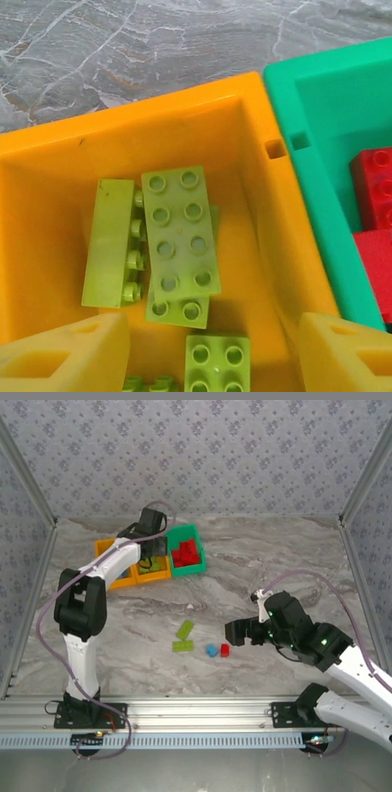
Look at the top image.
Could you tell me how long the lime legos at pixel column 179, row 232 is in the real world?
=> 6.2 cm
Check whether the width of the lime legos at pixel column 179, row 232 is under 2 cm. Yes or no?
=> no
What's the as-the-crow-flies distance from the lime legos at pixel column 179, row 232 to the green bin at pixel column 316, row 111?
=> 8.6 cm
